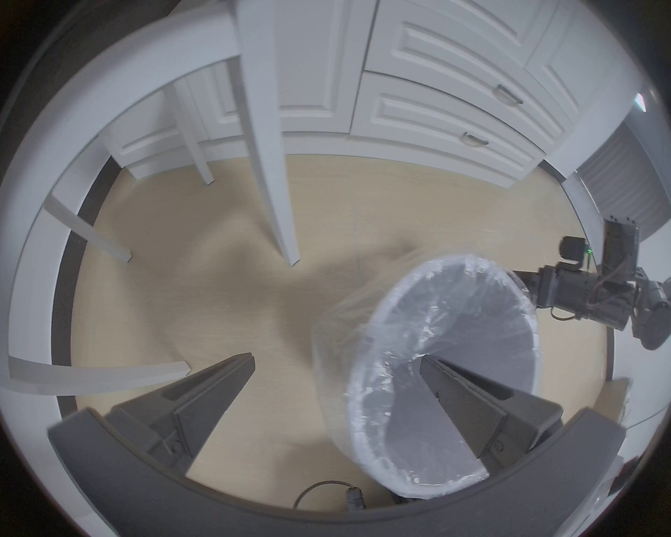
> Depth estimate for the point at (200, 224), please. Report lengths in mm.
It's roughly 395 millimetres from the lens.
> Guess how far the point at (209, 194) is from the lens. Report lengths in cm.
The depth is 42.7 centimetres.
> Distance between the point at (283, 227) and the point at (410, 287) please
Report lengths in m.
Roughly 0.185 metres in a straight line.
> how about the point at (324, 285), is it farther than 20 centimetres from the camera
Yes
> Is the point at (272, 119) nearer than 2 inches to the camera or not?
No
